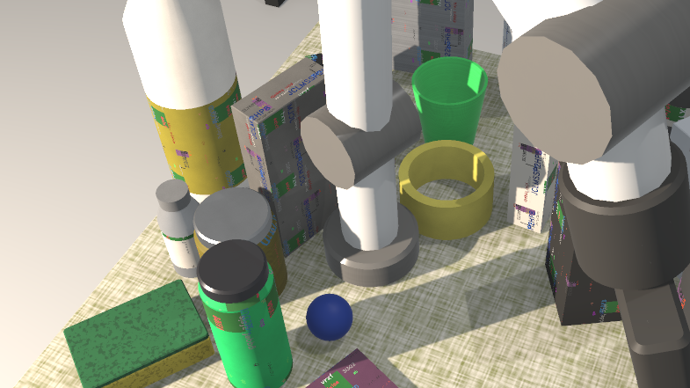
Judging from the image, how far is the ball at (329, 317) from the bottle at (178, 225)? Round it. Close to 17 centimeters.
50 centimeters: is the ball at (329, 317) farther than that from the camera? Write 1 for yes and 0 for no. 1
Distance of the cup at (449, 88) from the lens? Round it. I'd estimate 97 centimeters.
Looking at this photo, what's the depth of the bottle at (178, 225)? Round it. I'd say 82 centimeters.
